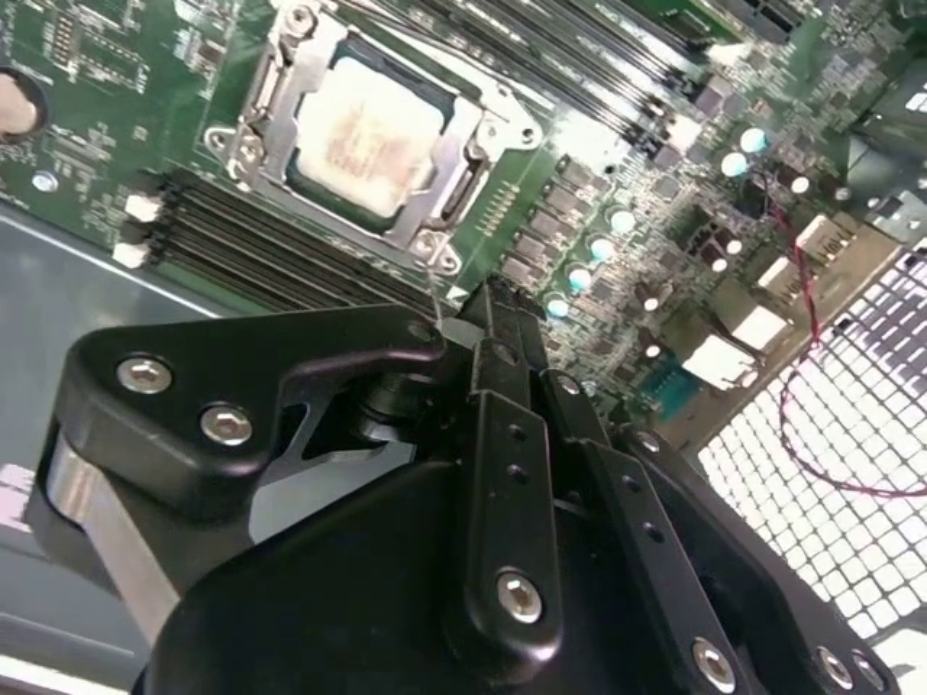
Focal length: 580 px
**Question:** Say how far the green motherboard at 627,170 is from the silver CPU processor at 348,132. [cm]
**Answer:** From the green motherboard at 627,170 to the silver CPU processor at 348,132 it is 9.8cm.

